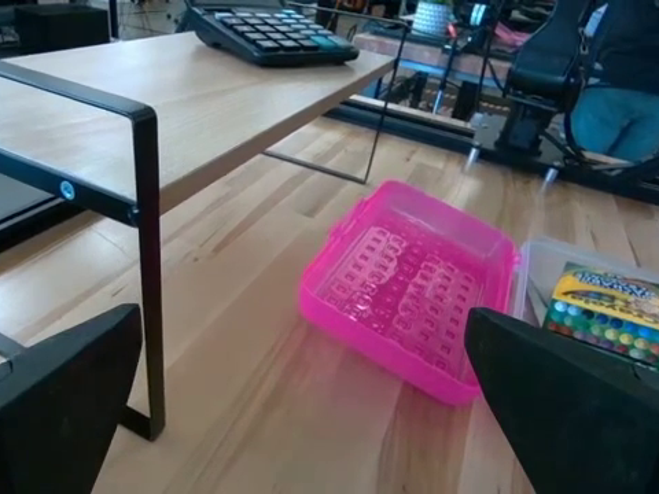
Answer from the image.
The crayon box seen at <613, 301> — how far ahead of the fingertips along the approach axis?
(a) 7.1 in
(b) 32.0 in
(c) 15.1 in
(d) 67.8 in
(a) 7.1 in
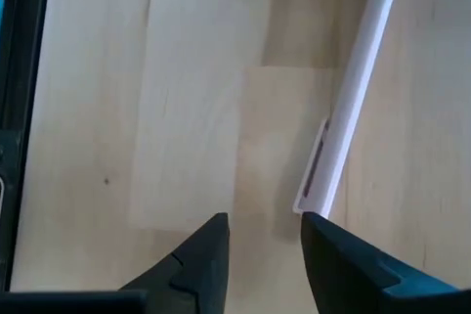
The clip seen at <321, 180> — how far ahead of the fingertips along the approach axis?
0.7 in
